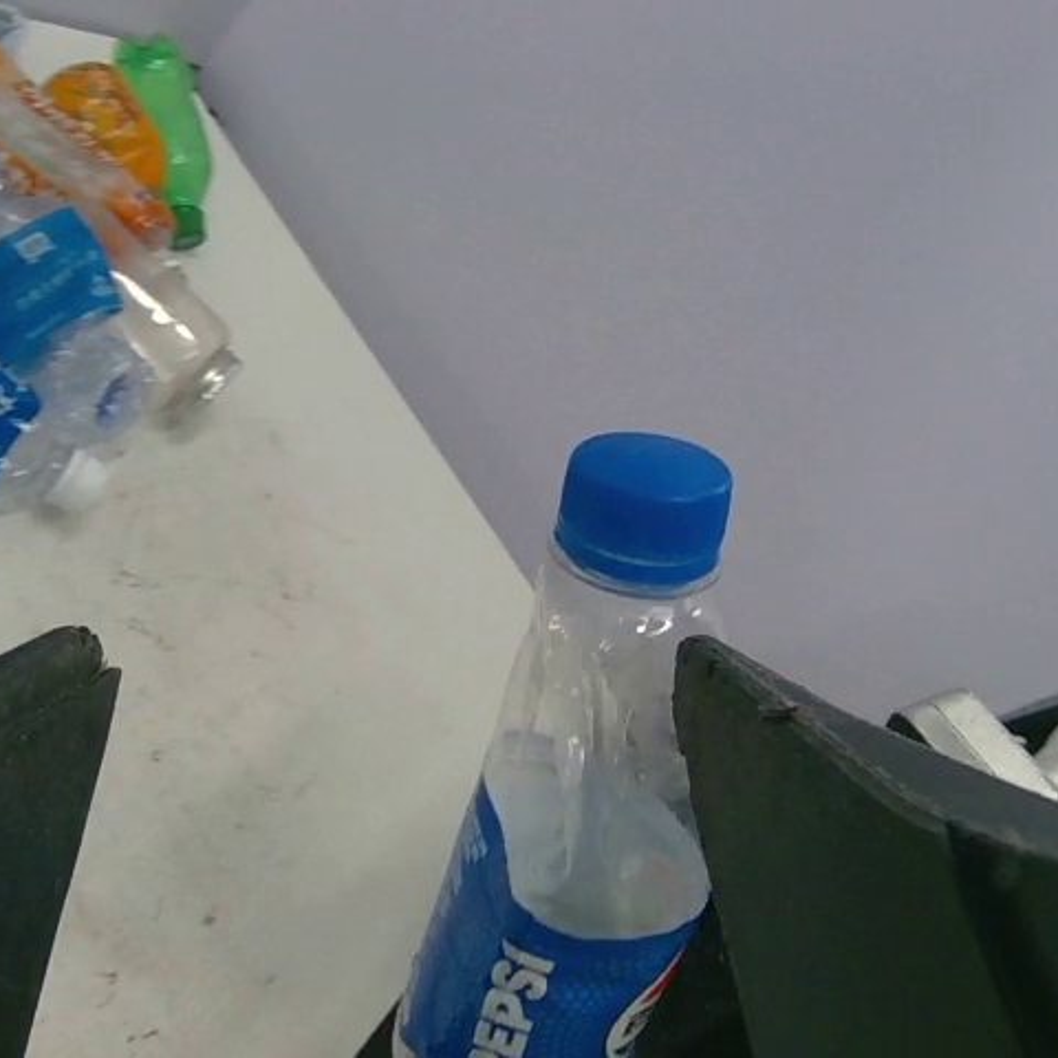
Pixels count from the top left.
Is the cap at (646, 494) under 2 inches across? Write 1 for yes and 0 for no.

1

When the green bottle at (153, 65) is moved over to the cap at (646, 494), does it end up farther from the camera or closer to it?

closer

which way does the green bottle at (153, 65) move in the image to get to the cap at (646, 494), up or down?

down

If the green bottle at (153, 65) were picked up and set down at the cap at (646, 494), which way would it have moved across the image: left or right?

right

